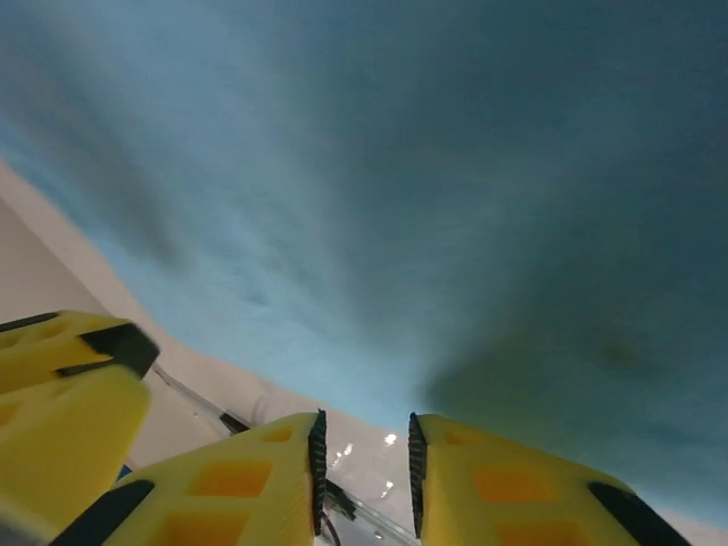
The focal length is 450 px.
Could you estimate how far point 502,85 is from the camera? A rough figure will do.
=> I'd estimate 3 in.
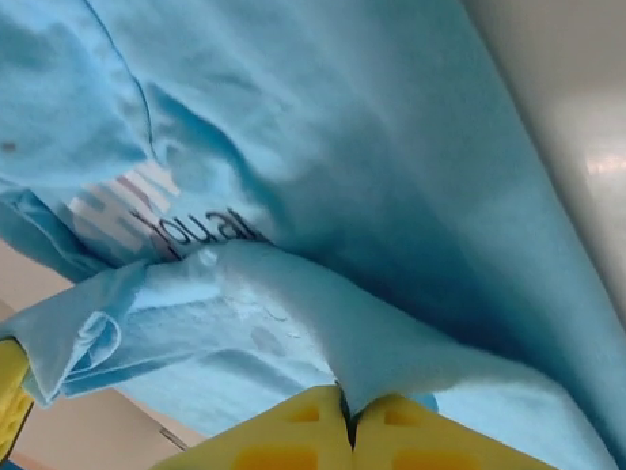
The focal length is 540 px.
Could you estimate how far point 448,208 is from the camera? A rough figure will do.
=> I'd estimate 4 in.
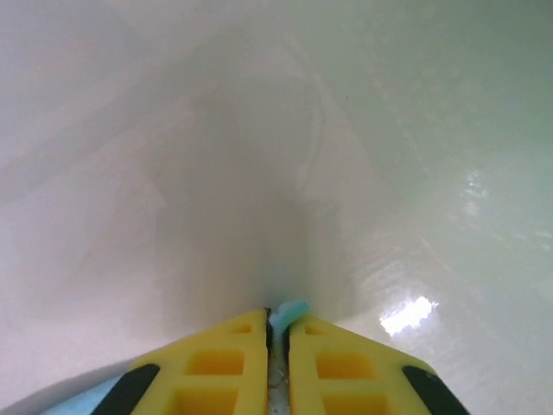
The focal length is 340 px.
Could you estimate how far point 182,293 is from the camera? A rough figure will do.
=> I'd estimate 4 in.
